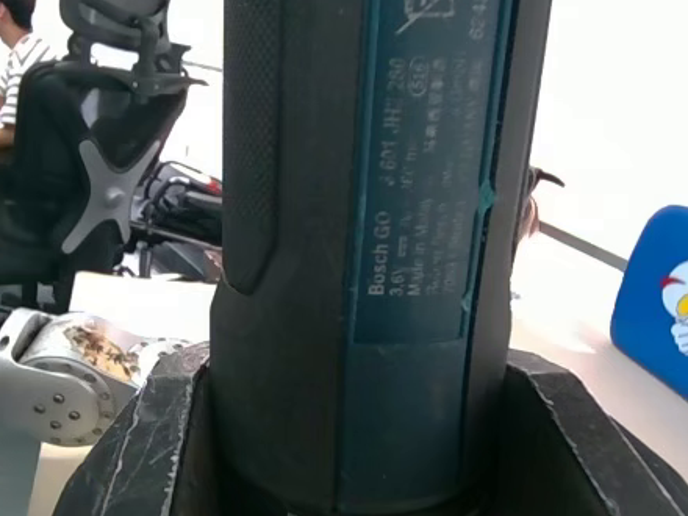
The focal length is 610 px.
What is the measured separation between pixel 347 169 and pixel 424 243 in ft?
0.035

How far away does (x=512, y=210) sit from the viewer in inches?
2.57

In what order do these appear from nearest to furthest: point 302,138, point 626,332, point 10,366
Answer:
point 302,138 → point 10,366 → point 626,332

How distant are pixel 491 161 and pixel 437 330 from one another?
18mm

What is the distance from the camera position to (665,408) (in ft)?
2.064

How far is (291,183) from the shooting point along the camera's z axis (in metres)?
0.060

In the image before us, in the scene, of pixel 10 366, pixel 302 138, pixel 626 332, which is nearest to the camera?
pixel 302 138

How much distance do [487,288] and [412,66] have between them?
24 mm

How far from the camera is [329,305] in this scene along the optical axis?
0.202ft

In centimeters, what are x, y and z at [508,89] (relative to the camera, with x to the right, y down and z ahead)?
(1.6, -1.6, 6.2)

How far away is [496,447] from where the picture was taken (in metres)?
0.077

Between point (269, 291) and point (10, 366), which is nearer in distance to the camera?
point (269, 291)

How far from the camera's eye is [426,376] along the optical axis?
65mm

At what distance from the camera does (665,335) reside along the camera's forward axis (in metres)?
0.704

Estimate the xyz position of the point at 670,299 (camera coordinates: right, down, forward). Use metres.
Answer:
(0.369, 0.047, 0.712)

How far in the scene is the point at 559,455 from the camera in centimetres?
6.4

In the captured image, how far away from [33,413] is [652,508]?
0.296m

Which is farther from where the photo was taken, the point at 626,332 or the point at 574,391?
the point at 626,332

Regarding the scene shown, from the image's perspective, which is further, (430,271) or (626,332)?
(626,332)

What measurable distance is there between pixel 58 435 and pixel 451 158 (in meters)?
0.293

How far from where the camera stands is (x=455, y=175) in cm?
6.1

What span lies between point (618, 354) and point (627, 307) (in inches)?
2.33

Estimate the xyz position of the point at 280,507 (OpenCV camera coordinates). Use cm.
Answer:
(-0.7, 2.9, 7.0)
